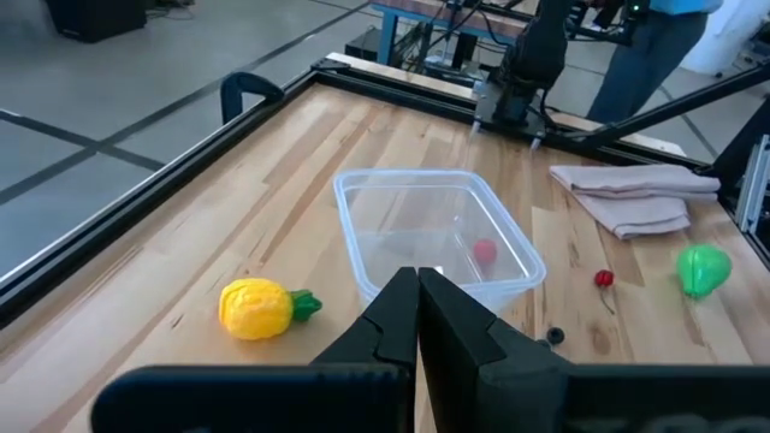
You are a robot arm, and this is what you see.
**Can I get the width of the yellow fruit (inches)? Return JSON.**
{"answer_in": 1.7}

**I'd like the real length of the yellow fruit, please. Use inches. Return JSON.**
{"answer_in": 3.1}

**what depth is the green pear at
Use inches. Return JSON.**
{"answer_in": 16.9}

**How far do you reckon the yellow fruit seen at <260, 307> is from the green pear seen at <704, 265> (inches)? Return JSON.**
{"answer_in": 18.5}

